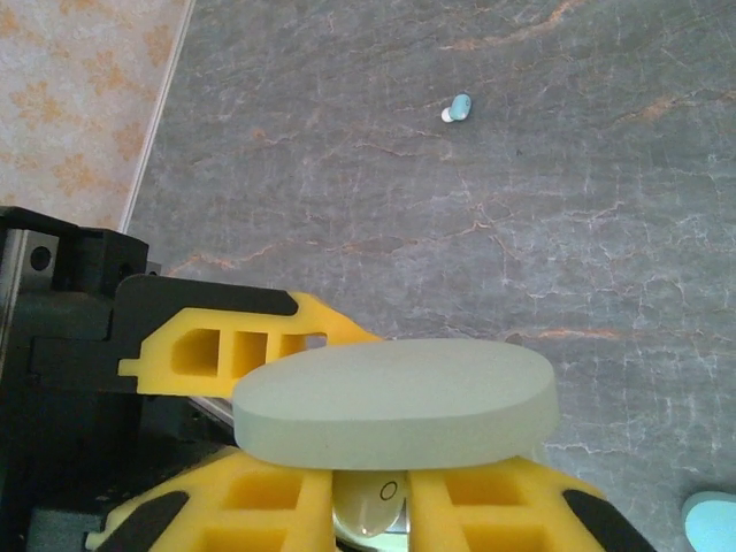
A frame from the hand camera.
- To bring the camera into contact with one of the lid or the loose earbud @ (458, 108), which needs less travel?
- The lid
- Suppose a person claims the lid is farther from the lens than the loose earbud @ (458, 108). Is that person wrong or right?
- Wrong
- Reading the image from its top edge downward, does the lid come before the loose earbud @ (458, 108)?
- No
